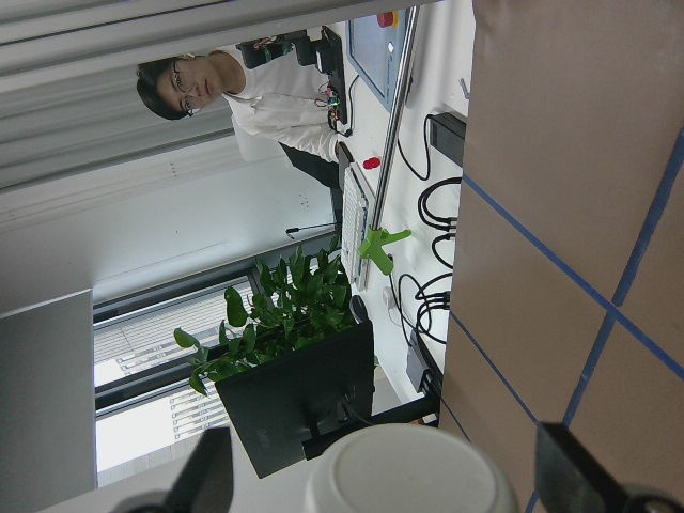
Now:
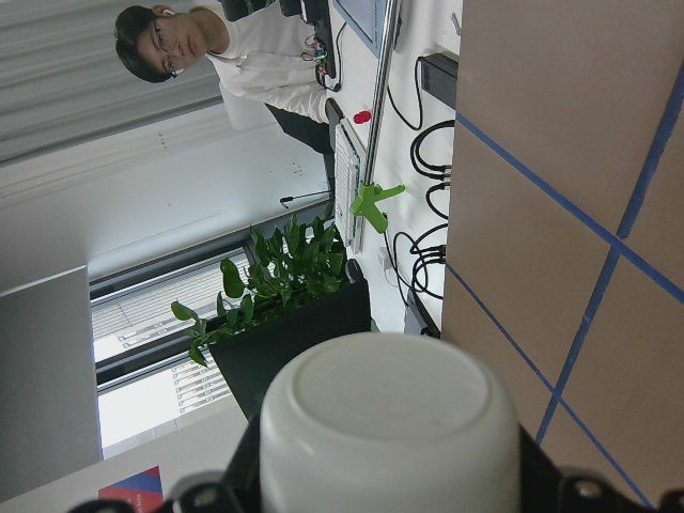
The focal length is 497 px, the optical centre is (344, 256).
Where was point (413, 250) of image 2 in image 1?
[418, 296]
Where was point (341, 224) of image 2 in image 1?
[347, 262]
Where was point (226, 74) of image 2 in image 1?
[240, 113]
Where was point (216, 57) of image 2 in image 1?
[232, 97]
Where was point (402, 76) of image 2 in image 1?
[411, 129]
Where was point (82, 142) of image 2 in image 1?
[95, 168]
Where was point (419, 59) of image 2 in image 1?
[428, 116]
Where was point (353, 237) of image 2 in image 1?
[358, 275]
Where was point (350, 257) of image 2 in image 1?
[354, 293]
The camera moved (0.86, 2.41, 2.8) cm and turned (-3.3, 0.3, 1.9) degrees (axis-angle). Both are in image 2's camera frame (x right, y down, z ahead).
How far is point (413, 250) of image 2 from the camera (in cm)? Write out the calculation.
In image 1: (418, 296)
Lens distortion: small
Corrected for the turn = (418, 296) rotated by (3.3, -0.3, -1.9) degrees = (416, 265)
Shift in y = 265 - 250 = 15 px
Pixels from centre = 265 - 256 = 9 px
Depth = (focal length * move down - pixels from centre * move ahead) / shift = (497 * 2.41 - 9 * 2.8) / 15 = (1197.77 - 25.2) / 15 = 1172.57 / 15 = 78.2 cm
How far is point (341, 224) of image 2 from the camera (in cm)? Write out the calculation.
In image 1: (347, 262)
Lens distortion: small
Corrected for the turn = (347, 262) rotated by (3.3, -0.3, -1.9) degrees = (344, 233)
Shift in y = 233 - 224 = 9 px, too small to triangulate
Estimated depth: about 143.6 cm
